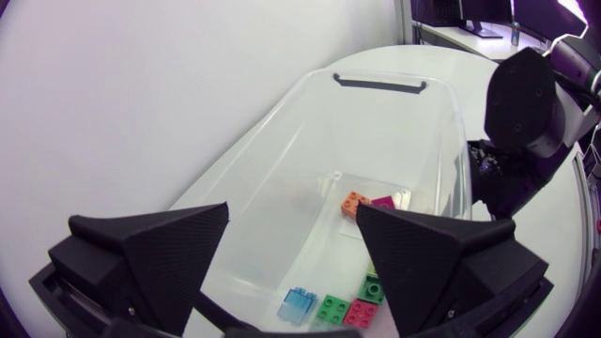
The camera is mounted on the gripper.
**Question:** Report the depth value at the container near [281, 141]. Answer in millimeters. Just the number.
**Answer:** 231

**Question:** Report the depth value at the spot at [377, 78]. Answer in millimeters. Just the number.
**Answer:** 237

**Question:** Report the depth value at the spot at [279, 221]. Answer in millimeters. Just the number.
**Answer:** 239

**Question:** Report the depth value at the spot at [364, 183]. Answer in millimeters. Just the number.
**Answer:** 335

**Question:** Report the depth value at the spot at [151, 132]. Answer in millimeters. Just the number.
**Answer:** 348

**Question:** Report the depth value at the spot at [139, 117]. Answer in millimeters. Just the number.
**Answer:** 320

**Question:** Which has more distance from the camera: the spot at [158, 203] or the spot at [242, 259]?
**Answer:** spot at [158, 203]

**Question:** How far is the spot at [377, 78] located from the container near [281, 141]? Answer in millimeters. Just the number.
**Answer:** 143

